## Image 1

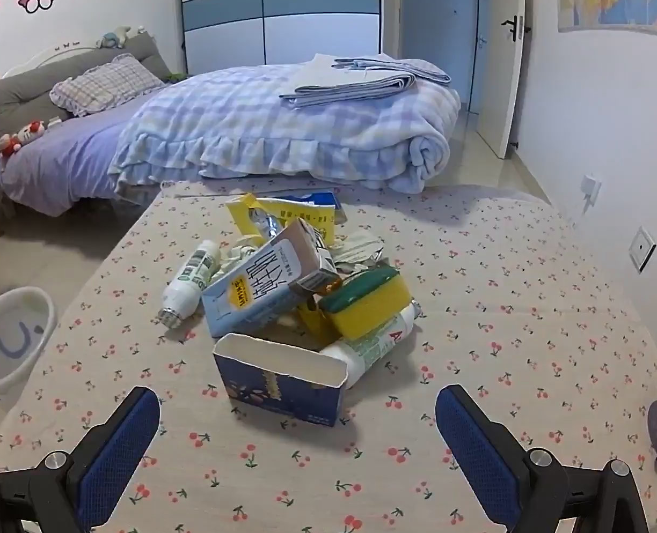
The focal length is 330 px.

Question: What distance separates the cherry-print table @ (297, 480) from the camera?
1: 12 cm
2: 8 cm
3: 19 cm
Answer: 3

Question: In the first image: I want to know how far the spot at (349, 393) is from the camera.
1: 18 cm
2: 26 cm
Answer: 2

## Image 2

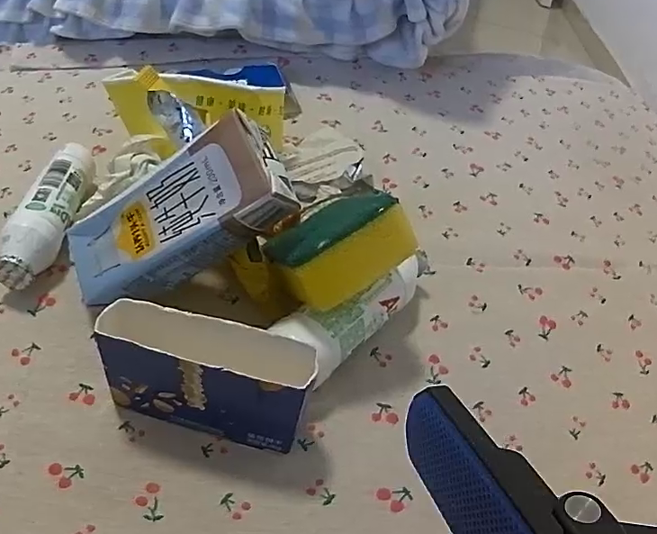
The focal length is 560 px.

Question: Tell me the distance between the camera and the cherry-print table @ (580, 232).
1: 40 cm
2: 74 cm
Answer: 1

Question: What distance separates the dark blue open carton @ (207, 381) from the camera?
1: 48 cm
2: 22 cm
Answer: 2

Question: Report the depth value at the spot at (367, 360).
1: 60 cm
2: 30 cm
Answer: 2

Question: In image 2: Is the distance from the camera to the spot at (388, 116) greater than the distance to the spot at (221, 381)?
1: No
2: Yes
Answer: 2

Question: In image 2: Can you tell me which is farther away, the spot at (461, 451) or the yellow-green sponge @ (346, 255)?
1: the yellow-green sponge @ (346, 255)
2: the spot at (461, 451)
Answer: 1

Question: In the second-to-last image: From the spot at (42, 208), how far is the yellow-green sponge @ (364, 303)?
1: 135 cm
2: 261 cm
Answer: 1

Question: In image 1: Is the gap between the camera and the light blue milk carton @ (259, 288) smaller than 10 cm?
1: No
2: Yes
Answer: 1

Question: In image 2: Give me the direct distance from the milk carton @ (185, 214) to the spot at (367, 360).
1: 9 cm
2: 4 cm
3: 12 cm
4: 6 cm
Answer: 3

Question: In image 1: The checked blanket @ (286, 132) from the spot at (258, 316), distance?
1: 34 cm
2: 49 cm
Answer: 1

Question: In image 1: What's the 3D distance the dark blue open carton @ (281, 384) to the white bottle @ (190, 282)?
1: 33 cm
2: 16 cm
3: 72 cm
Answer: 2

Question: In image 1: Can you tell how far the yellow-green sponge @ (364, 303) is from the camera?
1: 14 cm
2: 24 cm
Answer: 2

